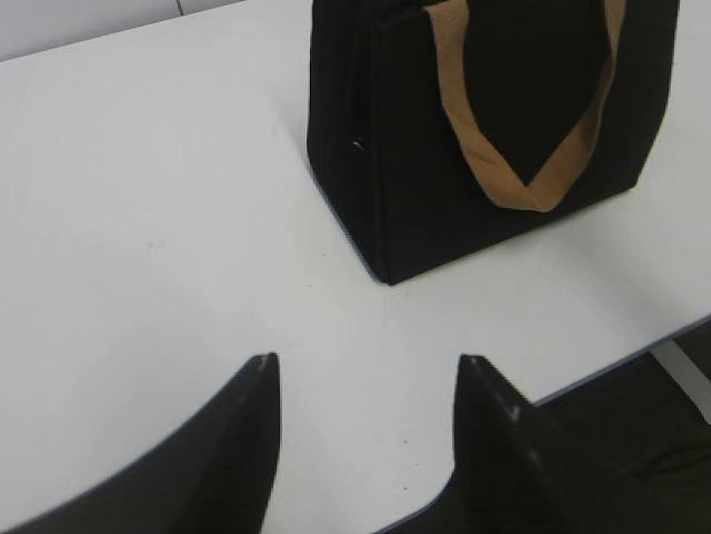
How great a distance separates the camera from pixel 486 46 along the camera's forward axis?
1.079 ft

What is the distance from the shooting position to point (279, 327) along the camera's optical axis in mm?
416

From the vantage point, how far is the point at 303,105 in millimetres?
592

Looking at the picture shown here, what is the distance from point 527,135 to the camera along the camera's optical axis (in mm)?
377

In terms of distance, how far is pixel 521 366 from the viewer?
15.48 inches

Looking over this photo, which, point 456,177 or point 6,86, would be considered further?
point 6,86

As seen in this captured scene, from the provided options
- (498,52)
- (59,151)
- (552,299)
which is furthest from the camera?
(59,151)

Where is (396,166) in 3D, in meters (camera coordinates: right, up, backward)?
(0.024, 0.056, -0.357)

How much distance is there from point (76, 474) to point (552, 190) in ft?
1.235

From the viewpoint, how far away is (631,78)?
0.395 metres

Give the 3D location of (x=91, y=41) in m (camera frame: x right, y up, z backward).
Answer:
(-0.326, 0.255, -0.671)

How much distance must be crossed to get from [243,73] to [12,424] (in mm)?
424

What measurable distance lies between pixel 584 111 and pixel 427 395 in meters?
0.228

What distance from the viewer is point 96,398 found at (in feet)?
1.255

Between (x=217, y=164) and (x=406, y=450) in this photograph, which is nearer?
(x=406, y=450)

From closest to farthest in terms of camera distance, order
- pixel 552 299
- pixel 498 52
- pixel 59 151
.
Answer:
1. pixel 498 52
2. pixel 552 299
3. pixel 59 151

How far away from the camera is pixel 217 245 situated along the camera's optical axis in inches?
18.45

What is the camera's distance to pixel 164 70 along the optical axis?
0.634 metres

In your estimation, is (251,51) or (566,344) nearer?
(566,344)

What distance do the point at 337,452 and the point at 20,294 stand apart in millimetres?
286

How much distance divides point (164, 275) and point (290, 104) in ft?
0.802

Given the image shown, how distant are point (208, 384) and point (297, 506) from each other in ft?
0.348

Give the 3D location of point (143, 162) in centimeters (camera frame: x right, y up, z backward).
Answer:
(-21.0, 8.6, -53.6)
